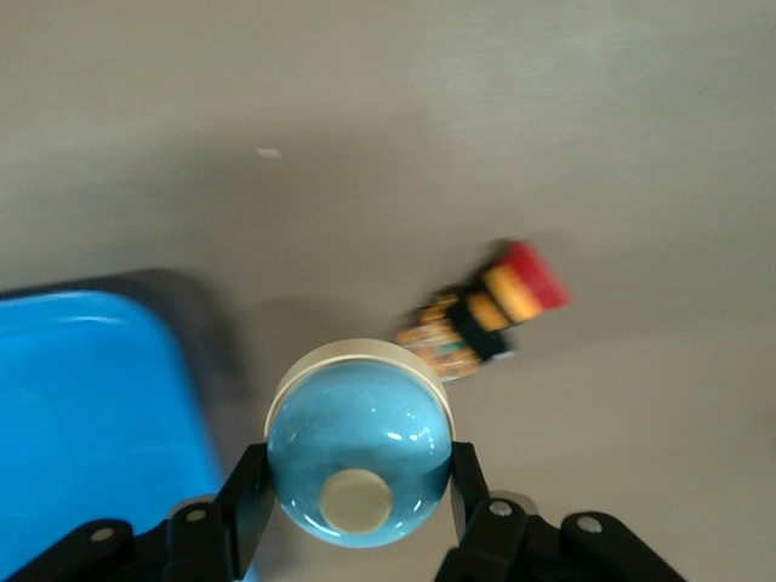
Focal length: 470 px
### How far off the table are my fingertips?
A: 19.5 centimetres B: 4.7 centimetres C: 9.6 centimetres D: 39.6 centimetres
C

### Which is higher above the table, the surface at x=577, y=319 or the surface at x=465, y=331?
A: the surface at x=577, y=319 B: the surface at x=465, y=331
B

